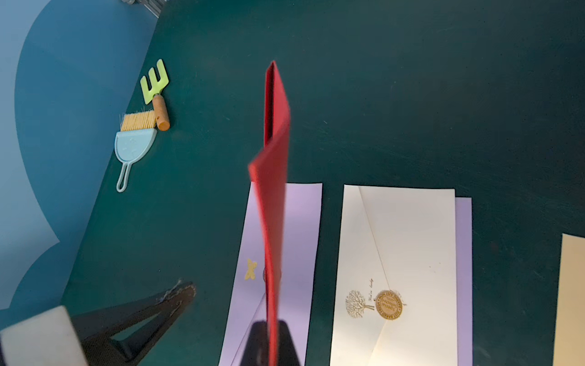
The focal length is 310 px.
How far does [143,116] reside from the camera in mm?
597

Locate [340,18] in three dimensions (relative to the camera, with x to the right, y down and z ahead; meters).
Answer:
(0.070, -0.229, 0.458)

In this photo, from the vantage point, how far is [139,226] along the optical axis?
1.708 ft

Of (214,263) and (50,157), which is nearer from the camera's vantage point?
(214,263)

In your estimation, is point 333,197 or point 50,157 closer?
point 333,197

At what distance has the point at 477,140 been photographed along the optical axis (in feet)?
1.110

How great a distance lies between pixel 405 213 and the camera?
34.5 cm

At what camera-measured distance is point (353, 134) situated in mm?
396

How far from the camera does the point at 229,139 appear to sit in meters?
0.484

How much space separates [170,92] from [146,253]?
29.8 cm

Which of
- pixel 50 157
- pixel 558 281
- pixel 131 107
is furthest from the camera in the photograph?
pixel 131 107

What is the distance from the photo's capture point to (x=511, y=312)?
0.290 metres

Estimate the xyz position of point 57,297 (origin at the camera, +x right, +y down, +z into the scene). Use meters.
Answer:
(-0.482, 0.218, 0.589)

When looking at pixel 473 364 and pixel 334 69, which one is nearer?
pixel 473 364

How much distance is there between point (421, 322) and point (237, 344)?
212 mm

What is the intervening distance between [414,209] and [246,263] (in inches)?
8.42

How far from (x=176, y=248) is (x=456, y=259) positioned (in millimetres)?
373

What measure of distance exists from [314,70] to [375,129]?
0.133 metres

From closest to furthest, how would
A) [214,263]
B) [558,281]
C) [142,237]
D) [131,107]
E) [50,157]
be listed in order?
[558,281], [214,263], [142,237], [50,157], [131,107]

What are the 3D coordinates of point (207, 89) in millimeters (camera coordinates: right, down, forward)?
(-158, -161, 544)

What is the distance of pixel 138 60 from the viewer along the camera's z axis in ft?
2.221

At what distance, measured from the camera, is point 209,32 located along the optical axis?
0.595 meters

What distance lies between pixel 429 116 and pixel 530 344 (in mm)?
215
